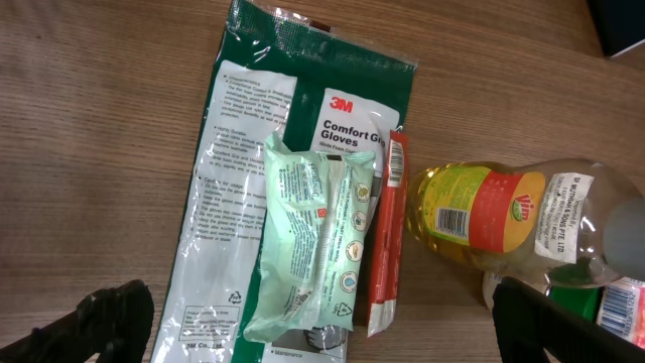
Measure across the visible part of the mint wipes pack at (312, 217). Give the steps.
Actual span: about 10.6 cm
Edge pixels: (300, 327), (320, 152)
Span in the image = sqrt((320 - 300)^2 + (327 - 152)^2) = 176 px
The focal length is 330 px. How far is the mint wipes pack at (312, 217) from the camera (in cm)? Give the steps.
Depth = focal length * actual span / span in the image = 330 * 10.6 / 176 = 19.9 cm
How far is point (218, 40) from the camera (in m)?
0.22
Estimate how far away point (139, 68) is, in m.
0.21
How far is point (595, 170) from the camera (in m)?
0.15
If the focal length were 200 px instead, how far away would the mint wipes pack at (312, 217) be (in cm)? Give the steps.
Depth = focal length * actual span / span in the image = 200 * 10.6 / 176 = 12.0 cm
